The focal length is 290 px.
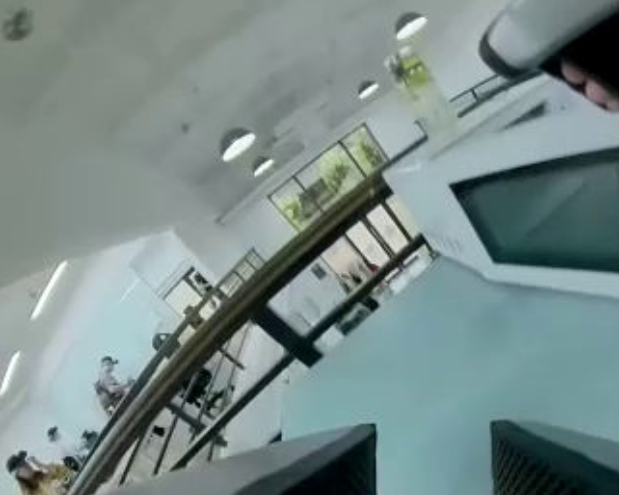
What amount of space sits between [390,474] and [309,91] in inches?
261.14

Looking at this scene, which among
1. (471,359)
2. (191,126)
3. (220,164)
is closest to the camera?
(471,359)

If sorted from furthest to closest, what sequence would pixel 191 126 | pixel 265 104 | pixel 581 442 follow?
pixel 265 104 → pixel 191 126 → pixel 581 442

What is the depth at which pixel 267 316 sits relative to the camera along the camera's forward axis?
83.6 cm

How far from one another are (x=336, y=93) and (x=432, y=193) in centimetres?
685.3

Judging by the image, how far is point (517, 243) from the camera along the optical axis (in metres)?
0.341

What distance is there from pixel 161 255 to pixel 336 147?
14.351 feet

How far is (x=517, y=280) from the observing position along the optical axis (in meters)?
0.382

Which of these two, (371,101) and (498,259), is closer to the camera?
(498,259)

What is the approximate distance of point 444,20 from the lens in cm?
414.3

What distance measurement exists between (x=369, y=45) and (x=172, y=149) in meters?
4.005

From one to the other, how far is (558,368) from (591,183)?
226mm

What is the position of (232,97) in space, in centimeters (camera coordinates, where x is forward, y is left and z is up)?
(488.9, 137.4, 243.5)

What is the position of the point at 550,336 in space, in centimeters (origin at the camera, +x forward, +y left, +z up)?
(28.0, -30.9, -11.6)

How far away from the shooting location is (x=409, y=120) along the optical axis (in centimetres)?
677.4

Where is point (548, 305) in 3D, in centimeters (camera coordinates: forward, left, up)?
(32.1, -34.2, -8.1)

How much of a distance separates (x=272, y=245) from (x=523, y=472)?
7.088 metres

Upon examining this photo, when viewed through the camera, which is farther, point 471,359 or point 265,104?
point 265,104

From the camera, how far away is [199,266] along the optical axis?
16.729 feet

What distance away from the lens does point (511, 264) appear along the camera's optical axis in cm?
37.6

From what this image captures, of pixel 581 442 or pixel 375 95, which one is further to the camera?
pixel 375 95

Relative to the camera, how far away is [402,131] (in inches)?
269.92

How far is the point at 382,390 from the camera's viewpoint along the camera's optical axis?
1.556 feet
